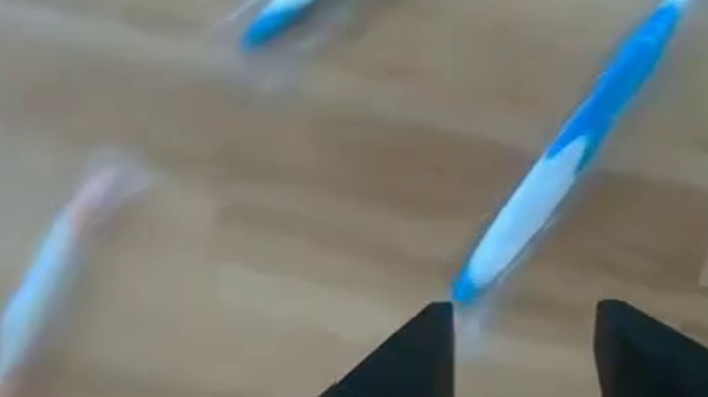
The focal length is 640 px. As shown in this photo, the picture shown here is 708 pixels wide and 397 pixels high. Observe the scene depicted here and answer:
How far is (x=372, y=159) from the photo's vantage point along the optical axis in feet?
0.717

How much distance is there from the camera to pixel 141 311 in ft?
0.794

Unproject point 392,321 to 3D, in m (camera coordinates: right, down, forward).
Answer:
(0.014, 0.044, 0.230)

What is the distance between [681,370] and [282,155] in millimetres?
168

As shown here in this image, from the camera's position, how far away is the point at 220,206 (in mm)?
230

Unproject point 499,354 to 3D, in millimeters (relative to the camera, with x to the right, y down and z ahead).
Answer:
(54, 58, 226)

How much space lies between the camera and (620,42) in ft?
0.649

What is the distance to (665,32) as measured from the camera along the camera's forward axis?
0.639 ft

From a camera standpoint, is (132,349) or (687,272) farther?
(132,349)

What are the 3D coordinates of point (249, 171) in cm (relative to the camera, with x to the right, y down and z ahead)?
(-3.4, -0.9, 22.6)

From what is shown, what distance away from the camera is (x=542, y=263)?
216mm

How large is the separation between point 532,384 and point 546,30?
12.7cm

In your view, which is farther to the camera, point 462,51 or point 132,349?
point 132,349

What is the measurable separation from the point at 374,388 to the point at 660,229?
171 millimetres

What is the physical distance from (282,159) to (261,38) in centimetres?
4.0

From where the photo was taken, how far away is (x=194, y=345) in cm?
24.3

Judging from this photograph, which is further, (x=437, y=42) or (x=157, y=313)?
(x=157, y=313)

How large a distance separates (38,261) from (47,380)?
4.6 centimetres

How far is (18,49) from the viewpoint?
229mm

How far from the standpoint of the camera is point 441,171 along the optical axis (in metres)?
0.216

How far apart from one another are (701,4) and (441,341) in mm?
167
